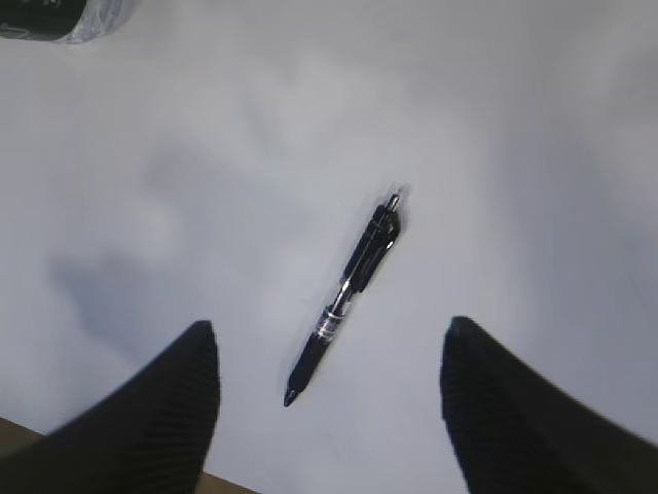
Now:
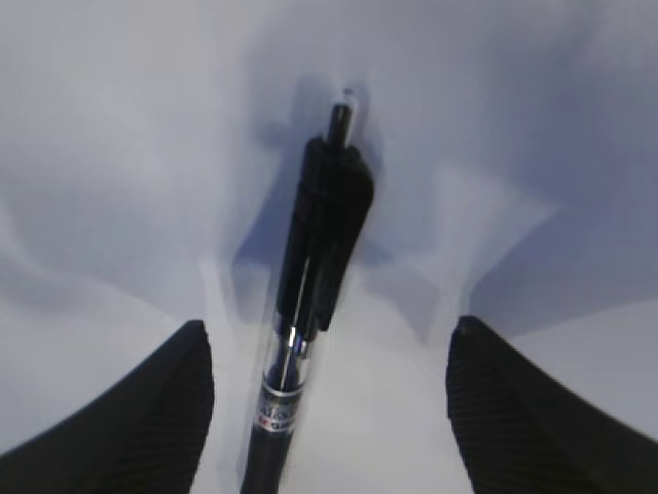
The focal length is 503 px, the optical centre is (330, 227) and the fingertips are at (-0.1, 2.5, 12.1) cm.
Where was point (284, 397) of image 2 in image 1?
[332, 318]
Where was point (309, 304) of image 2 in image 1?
[359, 273]
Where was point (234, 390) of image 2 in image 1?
[308, 314]
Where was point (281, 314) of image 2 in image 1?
[345, 271]
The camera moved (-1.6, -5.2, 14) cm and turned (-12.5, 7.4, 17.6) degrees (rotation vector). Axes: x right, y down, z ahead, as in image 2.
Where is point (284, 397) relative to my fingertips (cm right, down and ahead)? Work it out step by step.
Match in image 1: (332, 318)
Lens distortion: small
Without the rotation = (332, 318) rotated by (12.5, -7.4, -17.6) degrees = (278, 214)
Disparity in y = 214 - 397 = -183 px
Pixels from centre = 214 - 227 = -13 px
Depth = (focal length × move down - pixels from centre × move ahead) / disparity = (503 × (-5.2) - (-13) × 14) / (-183) = (-2615.6 - (-182)) / (-183) = -2433.6 / (-183) = 13.3 cm
Right of the camera = (x - centre x) × depth / focal length = (284 - 330) × 13.3 / 503 = -1.2 cm
Down from the camera = (y - centre y) × depth / focal length = (397 - 227) × 13.3 / 503 = 4.5 cm
Offset = (right, down, depth) - fingertips = (-1.2, 4.5, 13.3) - (-0.1, 2.5, 12.1) = (-1.1, 2.0, 1.2) cm
Between the fingers? no
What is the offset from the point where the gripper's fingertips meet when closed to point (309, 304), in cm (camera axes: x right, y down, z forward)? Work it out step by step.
Match in image 1: (359, 273)
Lens distortion: small
Without the rotation = (359, 273) rotated by (12.5, -7.4, -17.6) degrees = (290, 163)
Disparity in y = 163 - 304 = -141 px
Pixels from centre = 163 - 227 = -64 px
Depth = (focal length × move down - pixels from centre × move ahead) / disparity = (503 × (-5.2) - (-64) × 14) / (-141) = (-2615.6 - (-896)) / (-141) = -1719.6 / (-141) = 12.2 cm
Right of the camera = (x - centre x) × depth / focal length = (309 - 330) × 12.2 / 503 = -0.5 cm
Down from the camera = (y - centre y) × depth / focal length = (304 - 227) × 12.2 / 503 = 1.9 cm
Offset = (right, down, depth) - fingertips = (-0.5, 1.9, 12.2) - (-0.1, 2.5, 12.1) = (-0.4, -0.6, 0.1) cm
Between the fingers? yes
